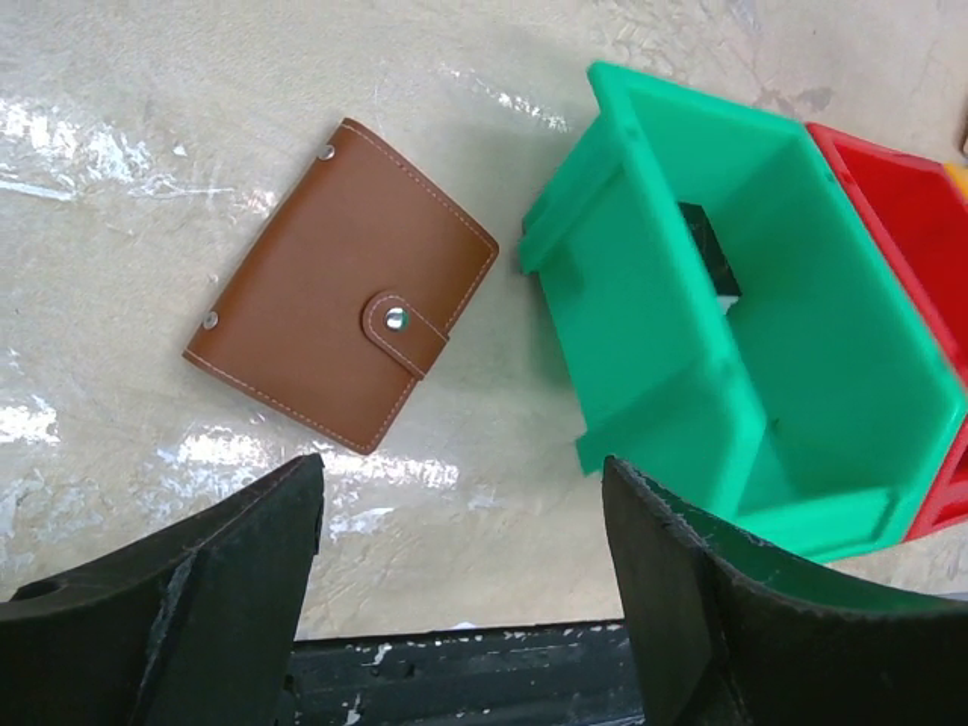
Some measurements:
Find the table. Give the pixel, then the depth in centimetres. Answer: column 152, row 91, 19.2 centimetres
